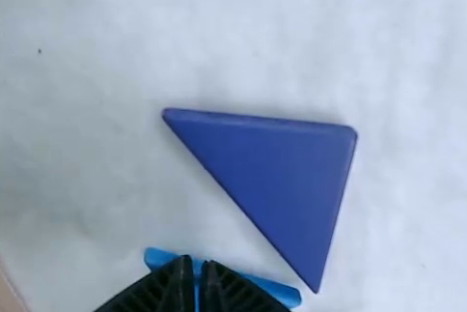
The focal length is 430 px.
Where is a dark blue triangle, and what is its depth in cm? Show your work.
Pixel: (275, 176)
Opposite edges: (237, 204), (329, 123)
Span in the image = sqrt((329 - 237)^2 + (204 - 123)^2) = 123 px
Real span ≈ 2.9 cm
Distance from the camera = focal length * real span / span in the image = 430 * 2.9 / 123 = 10.1 cm
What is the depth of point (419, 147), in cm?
10.8
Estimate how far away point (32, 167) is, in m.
0.116
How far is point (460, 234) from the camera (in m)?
0.119
